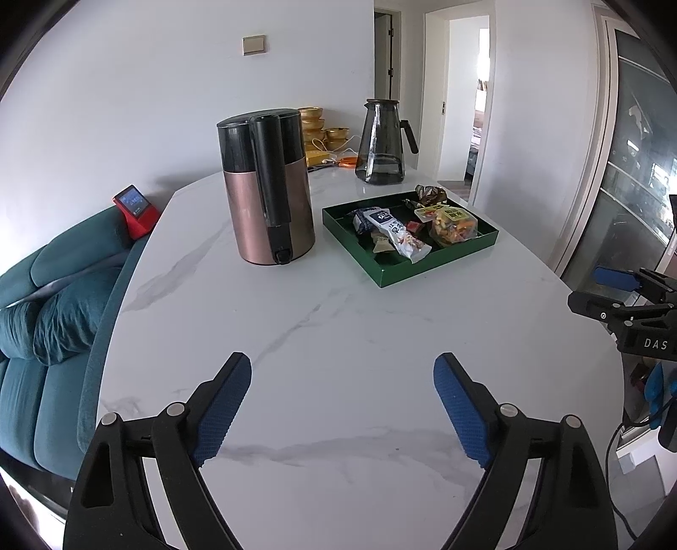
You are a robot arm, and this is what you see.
Operator: Is the spot at (469,426) farther from the camera than the spot at (548,316)? Return a boolean.
Robot: False
Operator: What is the depth value of the spot at (355,330)? Answer in a sentence.
Robot: The camera sees the spot at (355,330) at a depth of 12.9 in.
Operator: Guess how far the spot at (329,157) is from the lens. Answer in a sentence.
Robot: In camera coordinates, the spot at (329,157) has a depth of 33.4 in.
Operator: Is it the spot at (317,455) or the spot at (304,389) that's closer to the camera? Answer in a sentence.
Robot: Out of the spot at (317,455) and the spot at (304,389), closest to the camera is the spot at (317,455).
Operator: Can you tell how far the spot at (314,192) is from the camera? Answer in a sentence.
Robot: The distance between the lens and the spot at (314,192) is 25.5 in.
Operator: Roughly how far is the spot at (469,426) from the spot at (317,455) in the actual scene? Answer in a sentence.
Robot: The spot at (469,426) and the spot at (317,455) are 7.7 in apart.
